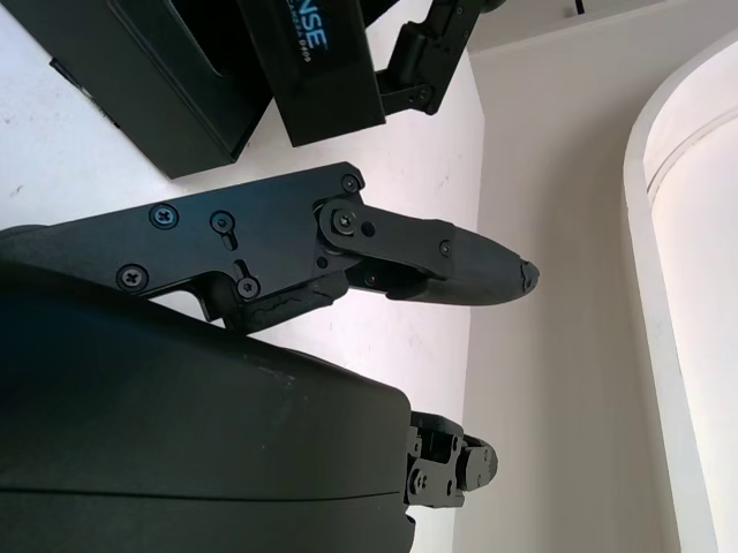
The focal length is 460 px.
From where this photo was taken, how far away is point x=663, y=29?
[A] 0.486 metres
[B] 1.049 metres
B

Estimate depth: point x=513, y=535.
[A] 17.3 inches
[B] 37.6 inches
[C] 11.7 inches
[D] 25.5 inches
D

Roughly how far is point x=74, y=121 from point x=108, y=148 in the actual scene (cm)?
1.5 centimetres

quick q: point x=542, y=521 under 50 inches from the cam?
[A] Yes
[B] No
A

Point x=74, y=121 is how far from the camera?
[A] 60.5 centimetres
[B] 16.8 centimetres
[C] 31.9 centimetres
B

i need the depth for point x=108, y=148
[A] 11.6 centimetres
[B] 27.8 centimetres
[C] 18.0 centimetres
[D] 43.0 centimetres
C

